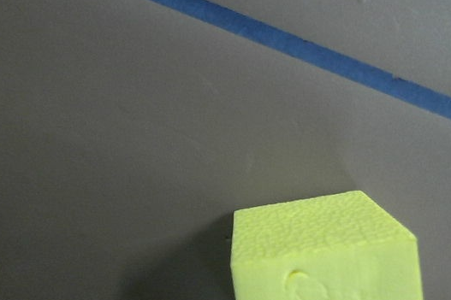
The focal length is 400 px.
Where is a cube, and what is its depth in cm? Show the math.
Pixel: (319, 261)
Edges: (231, 258), (418, 258)
Span in the image = 418 - 231 = 187 px
Real span ≈ 6.0 cm
Depth = focal length × real span / span in the image = 400 × 6.0 / 187 = 12.8 cm
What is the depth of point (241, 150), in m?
0.187
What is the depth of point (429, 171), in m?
0.187
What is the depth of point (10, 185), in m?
0.186
